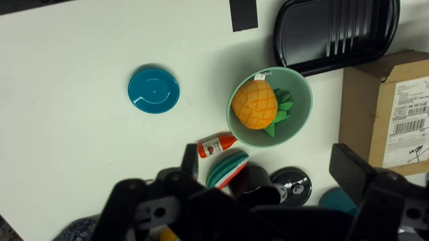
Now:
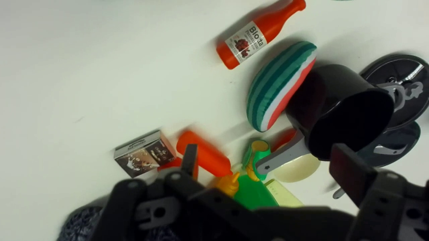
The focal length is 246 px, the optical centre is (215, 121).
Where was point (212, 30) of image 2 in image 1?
[198, 136]
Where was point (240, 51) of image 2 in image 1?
[209, 151]
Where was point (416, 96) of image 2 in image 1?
[299, 193]
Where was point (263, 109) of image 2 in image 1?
[214, 182]
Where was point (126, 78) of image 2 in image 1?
[146, 149]
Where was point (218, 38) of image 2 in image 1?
[200, 140]
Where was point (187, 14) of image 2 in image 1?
[187, 127]
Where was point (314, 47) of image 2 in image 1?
[247, 156]
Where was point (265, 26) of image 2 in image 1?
[223, 142]
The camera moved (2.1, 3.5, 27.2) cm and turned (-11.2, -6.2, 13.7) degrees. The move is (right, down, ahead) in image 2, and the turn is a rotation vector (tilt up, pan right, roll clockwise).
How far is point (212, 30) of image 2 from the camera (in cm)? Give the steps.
Same point in image 1: (198, 136)
Lens distortion: small
With the camera's turn undone = (198, 136) rotated by (11.2, 6.2, -13.7) degrees = (223, 89)
Parallax in y = 89 − 30 = 59 px
Pixels from centre = 89 − 121 = -32 px
Depth = (focal length × move down − pixels from centre × move ahead) ÷ parallax = (246 × 3.5 − (-32) × 27.2) ÷ 59 = (861 − (-870.4)) ÷ 59 = 1731.4 ÷ 59 = 29.3 cm
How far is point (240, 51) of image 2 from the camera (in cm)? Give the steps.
Same point in image 1: (209, 151)
Lens distortion: small
With the camera's turn undone = (209, 151) rotated by (11.2, 6.2, -13.7) degrees = (237, 101)
Parallax in y = 101 − 51 = 50 px
Pixels from centre = 101 − 121 = -20 px
Depth = (focal length × move down − pixels from centre × move ahead) ÷ parallax = (246 × 3.5 − (-20) × 27.2) ÷ 50 = (861 − (-544)) ÷ 50 = 1405 ÷ 50 = 28.1 cm
